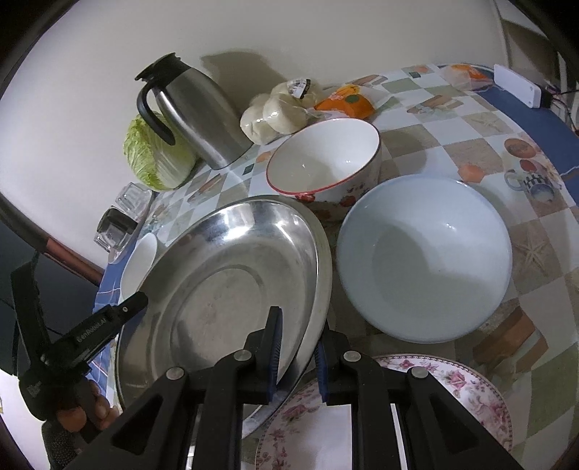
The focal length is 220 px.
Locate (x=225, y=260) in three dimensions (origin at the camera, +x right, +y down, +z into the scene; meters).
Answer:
(-0.065, 0.005, 0.209)

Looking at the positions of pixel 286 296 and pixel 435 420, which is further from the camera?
pixel 286 296

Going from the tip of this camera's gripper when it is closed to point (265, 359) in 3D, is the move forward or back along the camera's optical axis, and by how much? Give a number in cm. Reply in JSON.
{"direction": "back", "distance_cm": 5.1}

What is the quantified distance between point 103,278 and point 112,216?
0.263m

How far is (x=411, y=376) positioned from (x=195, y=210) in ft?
1.315

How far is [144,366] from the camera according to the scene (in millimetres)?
159

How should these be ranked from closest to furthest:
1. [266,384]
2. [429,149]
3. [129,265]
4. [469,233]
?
[266,384], [469,233], [429,149], [129,265]

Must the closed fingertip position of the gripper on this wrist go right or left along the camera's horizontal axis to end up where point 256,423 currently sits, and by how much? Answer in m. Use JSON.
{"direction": "left", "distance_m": 0.019}

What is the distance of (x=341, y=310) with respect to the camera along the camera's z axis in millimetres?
172

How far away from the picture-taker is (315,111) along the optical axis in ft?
1.047

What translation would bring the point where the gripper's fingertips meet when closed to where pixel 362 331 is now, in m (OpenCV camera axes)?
(0.052, 0.022, 0.027)

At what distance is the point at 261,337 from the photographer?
0.304 ft

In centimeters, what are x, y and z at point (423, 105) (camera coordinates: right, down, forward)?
(20.0, -23.1, 24.0)

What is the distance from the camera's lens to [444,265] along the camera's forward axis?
137 mm

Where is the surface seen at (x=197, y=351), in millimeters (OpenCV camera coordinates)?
(-81, 82, 162)

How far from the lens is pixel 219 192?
0.358 meters

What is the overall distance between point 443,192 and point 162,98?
449mm

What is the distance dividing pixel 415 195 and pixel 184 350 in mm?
227

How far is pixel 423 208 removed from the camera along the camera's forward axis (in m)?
0.141

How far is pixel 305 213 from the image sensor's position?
15.3cm

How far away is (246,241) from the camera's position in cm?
20.6

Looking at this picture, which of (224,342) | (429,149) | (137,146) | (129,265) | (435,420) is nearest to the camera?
(435,420)

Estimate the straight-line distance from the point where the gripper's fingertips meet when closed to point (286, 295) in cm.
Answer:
2.9

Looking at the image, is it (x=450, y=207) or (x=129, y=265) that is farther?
(x=129, y=265)

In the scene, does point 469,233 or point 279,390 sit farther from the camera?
point 469,233

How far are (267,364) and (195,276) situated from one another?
17.0cm

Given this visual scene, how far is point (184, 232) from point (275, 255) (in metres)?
0.116
